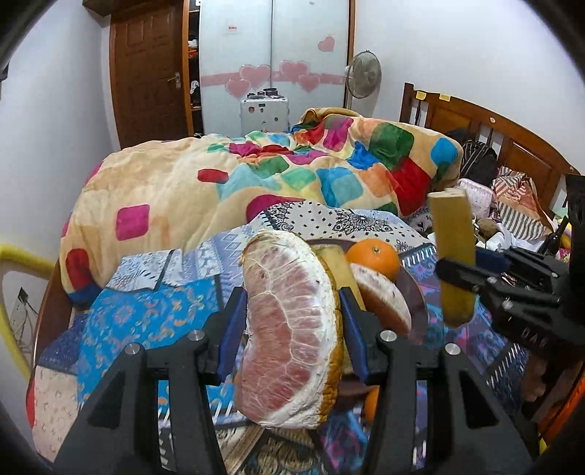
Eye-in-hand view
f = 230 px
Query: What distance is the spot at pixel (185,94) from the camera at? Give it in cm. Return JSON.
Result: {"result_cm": 141.4}
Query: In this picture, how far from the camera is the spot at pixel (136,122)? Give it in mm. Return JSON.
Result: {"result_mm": 1763}
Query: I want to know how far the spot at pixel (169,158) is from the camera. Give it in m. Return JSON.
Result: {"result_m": 0.637}
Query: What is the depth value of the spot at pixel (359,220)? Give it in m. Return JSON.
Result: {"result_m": 0.365}
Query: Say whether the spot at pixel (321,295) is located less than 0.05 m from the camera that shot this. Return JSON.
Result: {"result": false}
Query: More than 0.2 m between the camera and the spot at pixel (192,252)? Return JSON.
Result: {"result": true}
